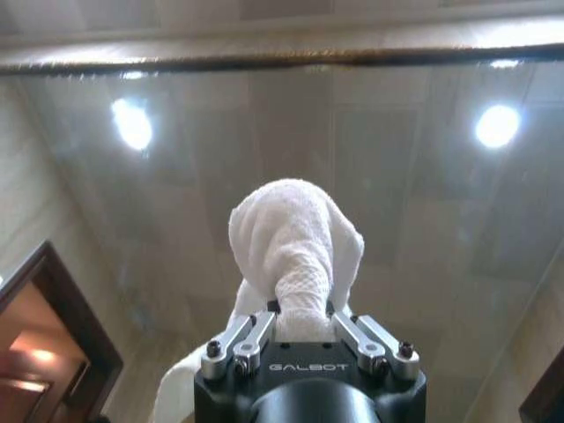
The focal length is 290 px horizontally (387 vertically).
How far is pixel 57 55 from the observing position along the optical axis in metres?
0.996

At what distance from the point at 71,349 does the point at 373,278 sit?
177.8 centimetres

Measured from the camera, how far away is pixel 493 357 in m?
1.412

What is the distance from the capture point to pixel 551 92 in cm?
86.1

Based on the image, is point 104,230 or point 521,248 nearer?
point 521,248

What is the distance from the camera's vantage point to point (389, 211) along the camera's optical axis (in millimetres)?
1143

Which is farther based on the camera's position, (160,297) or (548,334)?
(160,297)

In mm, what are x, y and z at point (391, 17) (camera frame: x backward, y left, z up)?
(-834, -317, 430)

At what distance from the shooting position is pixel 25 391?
160.5 centimetres

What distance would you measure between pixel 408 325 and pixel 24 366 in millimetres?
2225

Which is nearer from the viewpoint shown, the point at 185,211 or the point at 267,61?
the point at 267,61

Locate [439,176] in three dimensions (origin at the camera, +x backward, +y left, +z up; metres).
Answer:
(-1.038, -0.570, 0.097)

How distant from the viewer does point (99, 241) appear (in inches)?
62.16

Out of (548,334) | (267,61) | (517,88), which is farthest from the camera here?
(548,334)

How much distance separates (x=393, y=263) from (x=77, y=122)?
1.465 meters

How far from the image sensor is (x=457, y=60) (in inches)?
23.51

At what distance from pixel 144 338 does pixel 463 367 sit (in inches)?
77.17

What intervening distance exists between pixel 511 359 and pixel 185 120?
169.9cm

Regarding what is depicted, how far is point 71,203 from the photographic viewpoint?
56.87 inches

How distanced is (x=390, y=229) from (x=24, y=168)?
1595mm

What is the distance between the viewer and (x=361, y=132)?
3.331ft

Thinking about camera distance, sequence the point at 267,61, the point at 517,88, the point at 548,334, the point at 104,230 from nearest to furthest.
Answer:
the point at 267,61 → the point at 517,88 → the point at 548,334 → the point at 104,230

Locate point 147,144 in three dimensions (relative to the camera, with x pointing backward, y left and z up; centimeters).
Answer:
(-121.2, 58.4, 21.8)
